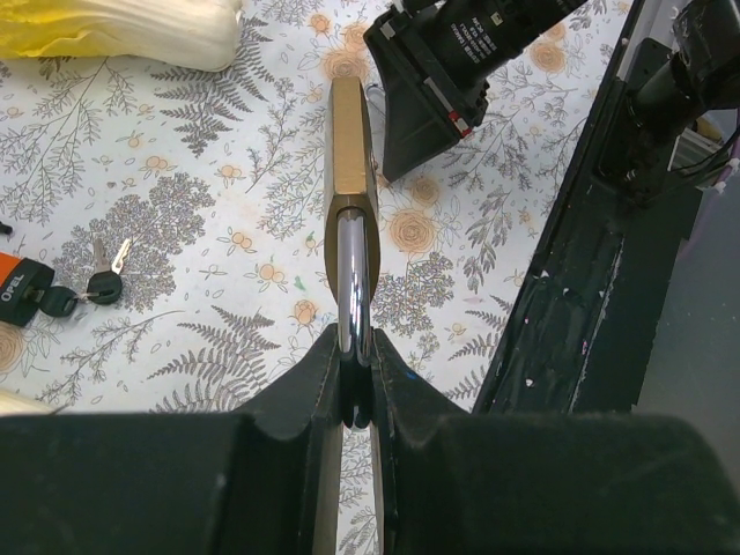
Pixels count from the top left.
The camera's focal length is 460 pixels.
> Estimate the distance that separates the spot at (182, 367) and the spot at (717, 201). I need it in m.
Just about 0.538 meters.
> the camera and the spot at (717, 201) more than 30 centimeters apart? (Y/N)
Y.
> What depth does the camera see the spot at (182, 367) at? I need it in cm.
About 33.2 centimeters from the camera.
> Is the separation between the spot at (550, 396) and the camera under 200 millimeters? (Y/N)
N.
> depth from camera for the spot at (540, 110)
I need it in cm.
It's about 45.4 centimeters away.
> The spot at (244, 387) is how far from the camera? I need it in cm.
33.6 centimeters, roughly.
